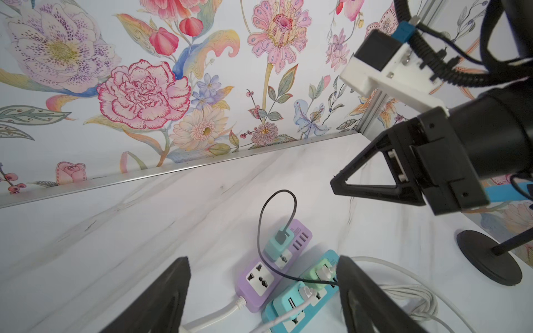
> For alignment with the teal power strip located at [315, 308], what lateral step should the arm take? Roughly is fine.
Looks like 7 centimetres right.
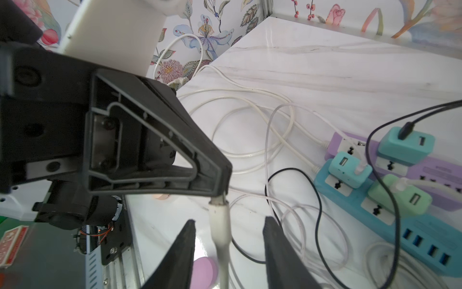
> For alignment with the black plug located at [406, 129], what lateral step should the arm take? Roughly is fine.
Looks like 22 centimetres right.
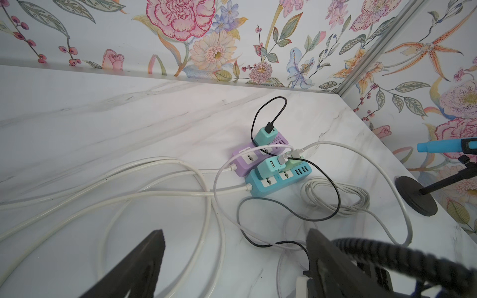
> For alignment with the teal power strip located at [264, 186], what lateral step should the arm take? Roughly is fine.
Looks like 5 centimetres right.
